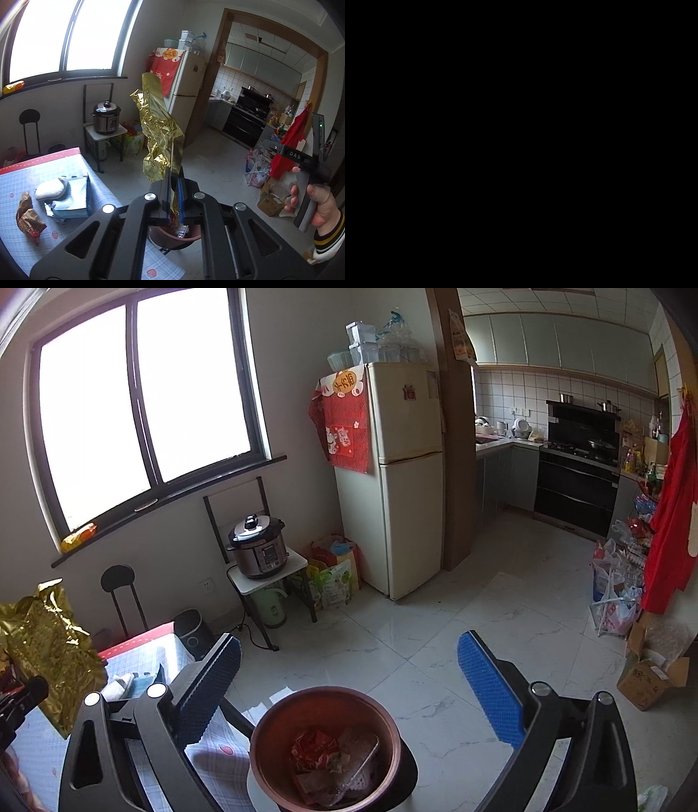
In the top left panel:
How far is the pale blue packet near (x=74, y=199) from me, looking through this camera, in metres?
about 0.268 metres
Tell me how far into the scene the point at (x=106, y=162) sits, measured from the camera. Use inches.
about 56.3 inches
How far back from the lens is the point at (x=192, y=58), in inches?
about 47.8 inches
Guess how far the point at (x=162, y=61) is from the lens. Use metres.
about 1.346 metres
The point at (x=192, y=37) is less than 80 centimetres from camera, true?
no
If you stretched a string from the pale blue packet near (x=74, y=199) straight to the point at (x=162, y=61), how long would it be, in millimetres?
about 1523 millimetres
